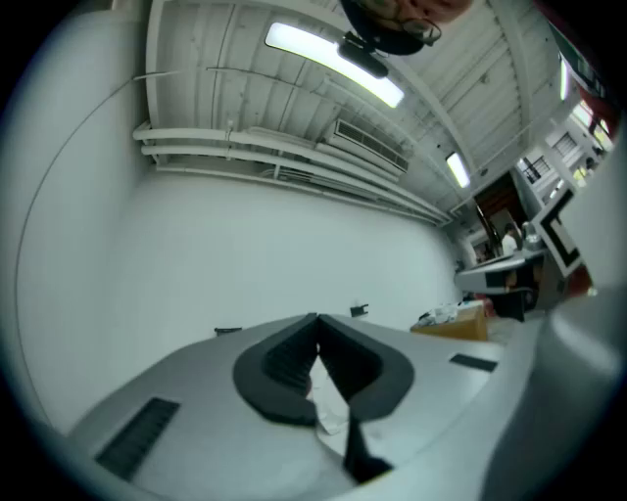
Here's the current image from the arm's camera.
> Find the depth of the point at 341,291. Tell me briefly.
About 141 cm from the camera.
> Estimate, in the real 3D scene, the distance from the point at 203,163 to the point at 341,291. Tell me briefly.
Around 201 cm, point to point.
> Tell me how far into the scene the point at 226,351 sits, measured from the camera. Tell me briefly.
Its depth is about 6 cm.
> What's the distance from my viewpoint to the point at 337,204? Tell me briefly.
Close to 194 cm.
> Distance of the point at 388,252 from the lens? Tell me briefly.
I'd say 201 cm.
